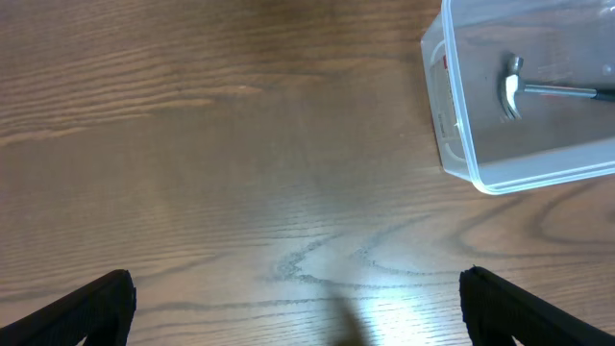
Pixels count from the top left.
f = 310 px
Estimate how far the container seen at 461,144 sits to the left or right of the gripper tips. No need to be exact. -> 14 centimetres to the right, roughly.
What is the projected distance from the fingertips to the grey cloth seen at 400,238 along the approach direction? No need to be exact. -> I can't spot any grey cloth.
